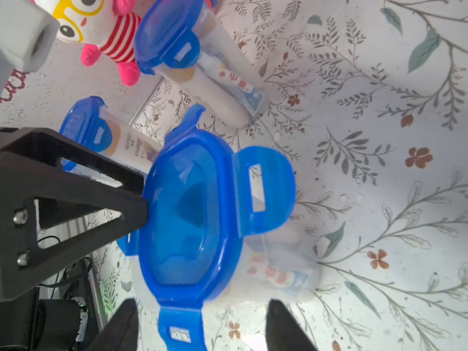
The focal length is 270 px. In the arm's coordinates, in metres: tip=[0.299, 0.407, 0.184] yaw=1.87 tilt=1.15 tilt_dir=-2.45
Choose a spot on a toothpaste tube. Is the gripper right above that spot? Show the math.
Toothpaste tube: at (274, 273)
Going straight down, the gripper lands at: (342, 328)
Offset right in the picture ≈ -0.012 m
Offset up in the picture ≈ 0.027 m
Picture right, in the arm's axes = (cos(yaw), sin(yaw)) = (cos(1.87), sin(1.87)) = (-0.295, 0.956)
Picture up, in the arm's axes = (-sin(yaw), cos(yaw)) = (-0.956, -0.295)
Move = offset right * picture right + offset up * picture up = -0.012 * (-0.295, 0.956) + 0.027 * (-0.956, -0.295) = (-0.022, -0.019) m
Target = tip + move = (0.299, 0.407) + (-0.022, -0.019) = (0.277, 0.388) m
Length of the move = sqrt((-0.022)^2 + (-0.019)^2) = 0.029 m
Lined up (within 0.02 m)? 0.029 >= 0.02, so no
